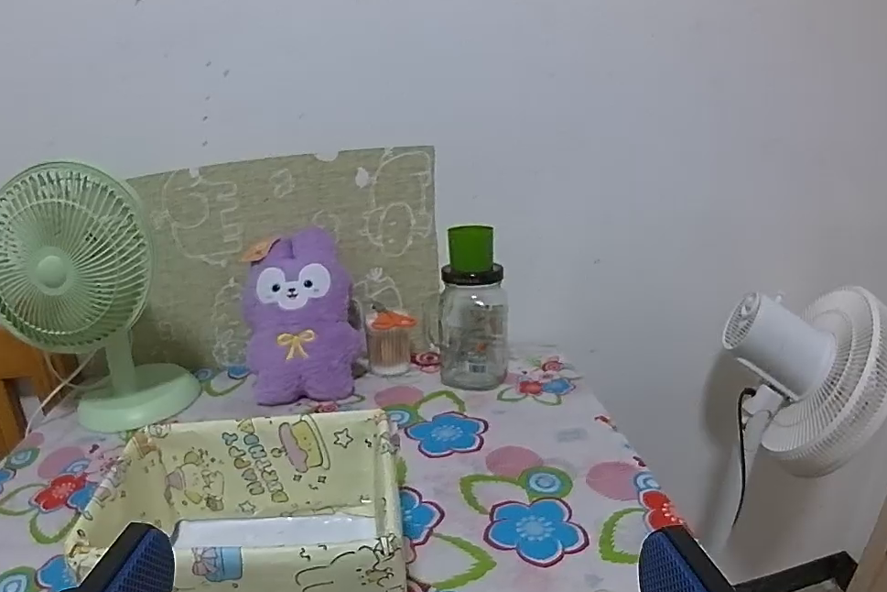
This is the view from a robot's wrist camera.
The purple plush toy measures 126 millimeters across.
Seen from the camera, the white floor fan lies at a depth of 606 millimeters.
